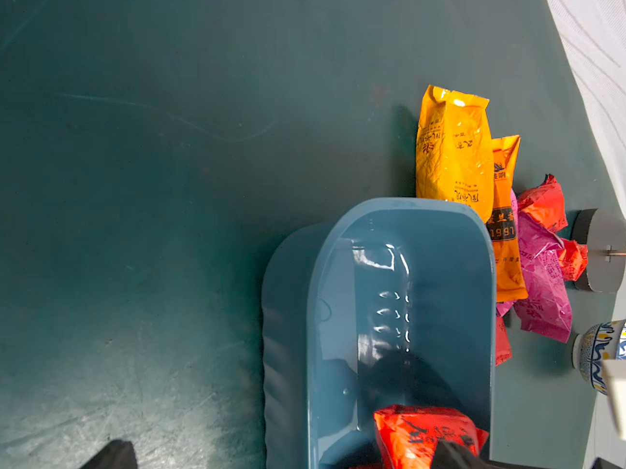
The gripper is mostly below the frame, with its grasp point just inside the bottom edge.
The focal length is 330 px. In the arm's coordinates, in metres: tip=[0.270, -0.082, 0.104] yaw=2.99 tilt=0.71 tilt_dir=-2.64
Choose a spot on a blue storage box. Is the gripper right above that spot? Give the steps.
Blue storage box: pixel (378, 290)
Going straight down, the gripper lands at: (187, 373)
Error right in the picture ≈ 0.143 m
Error up in the picture ≈ 0.034 m
Picture right, in the arm's axes = (cos(yaw), sin(yaw)) = (cos(2.99), sin(2.99)) = (-0.989, 0.151)
Picture up, in the arm's axes = (-sin(yaw), cos(yaw)) = (-0.151, -0.989)
Move = error right × picture right + error up × picture up = 0.143 × (-0.989, 0.151) + 0.034 × (-0.151, -0.989) = (-0.147, -0.012) m
Target = tip + move = (0.270, -0.082) + (-0.147, -0.012) = (0.123, -0.094) m
Length of the move = √((-0.147)² + (-0.012)²) = 0.147 m
Lined up (within 0.02 m)? 0.147 ≥ 0.02, so no
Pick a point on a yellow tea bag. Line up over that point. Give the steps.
Yellow tea bag: pixel (452, 139)
Going straight down, the gripper lands at: (187, 373)
Error right in the picture ≈ 0.187 m
Error up in the picture ≈ 0.138 m
Picture right, in the arm's axes = (cos(yaw), sin(yaw)) = (cos(2.99), sin(2.99)) = (-0.989, 0.151)
Picture up, in the arm's axes = (-sin(yaw), cos(yaw)) = (-0.151, -0.989)
Move = error right × picture right + error up × picture up = 0.187 × (-0.989, 0.151) + 0.138 × (-0.151, -0.989) = (-0.206, -0.108) m
Target = tip + move = (0.270, -0.082) + (-0.206, -0.108) = (0.064, -0.190) m
Length of the move = √((-0.206)² + (-0.108)²) = 0.233 m
Lined up already (within 0.02 m)? 0.233 ≥ 0.02, so no
